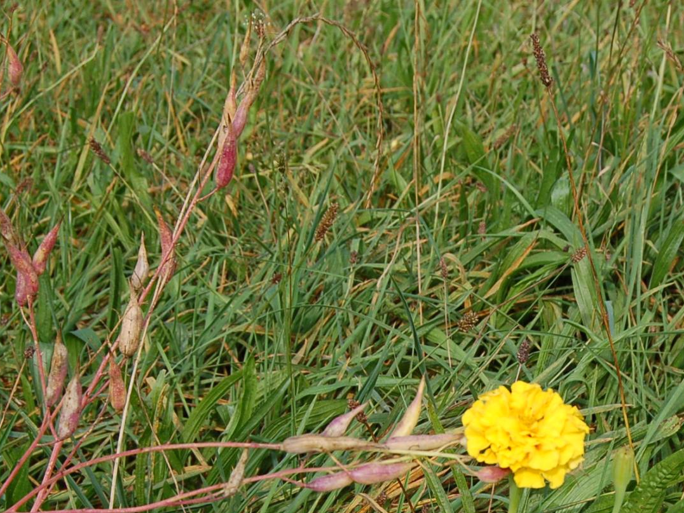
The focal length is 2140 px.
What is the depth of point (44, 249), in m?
0.896
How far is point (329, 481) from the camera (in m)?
0.845
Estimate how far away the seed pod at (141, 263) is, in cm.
90.2
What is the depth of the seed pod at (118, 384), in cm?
89.1
